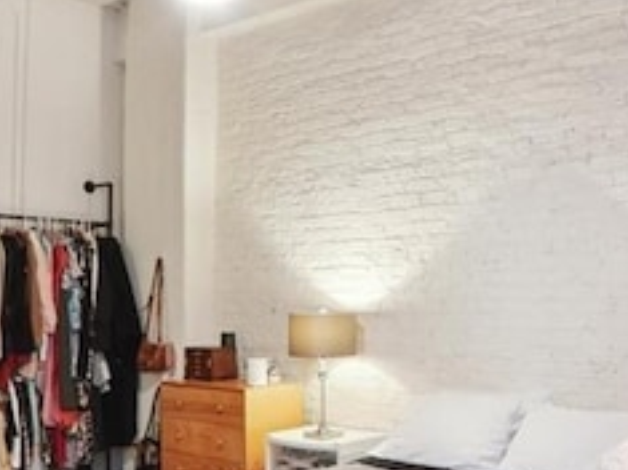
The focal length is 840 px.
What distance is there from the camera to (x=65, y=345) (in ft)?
19.2

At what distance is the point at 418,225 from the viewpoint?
4502 millimetres

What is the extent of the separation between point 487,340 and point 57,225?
3.38m

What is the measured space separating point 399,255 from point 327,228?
1.98 feet

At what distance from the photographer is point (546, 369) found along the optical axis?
382 cm

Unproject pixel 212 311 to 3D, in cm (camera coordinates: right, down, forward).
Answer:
(-62, 51, 582)

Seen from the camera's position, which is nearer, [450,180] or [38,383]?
[450,180]

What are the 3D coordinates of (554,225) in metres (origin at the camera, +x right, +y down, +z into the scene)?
(1.14, -0.05, 3.84)

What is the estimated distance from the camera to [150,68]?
6168 millimetres

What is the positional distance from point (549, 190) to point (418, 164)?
868 millimetres

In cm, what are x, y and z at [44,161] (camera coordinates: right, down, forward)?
(-174, -48, 627)

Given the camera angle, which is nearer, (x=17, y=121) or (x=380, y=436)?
(x=380, y=436)

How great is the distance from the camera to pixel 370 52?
15.9ft

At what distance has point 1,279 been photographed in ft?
18.2

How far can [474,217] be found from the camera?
13.8 feet

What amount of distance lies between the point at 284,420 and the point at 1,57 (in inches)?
121

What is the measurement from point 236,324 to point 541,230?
2429 millimetres

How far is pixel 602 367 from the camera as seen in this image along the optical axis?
359cm

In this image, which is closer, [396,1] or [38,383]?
[396,1]

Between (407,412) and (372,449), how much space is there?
323 mm

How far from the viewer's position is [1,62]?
20.1 ft
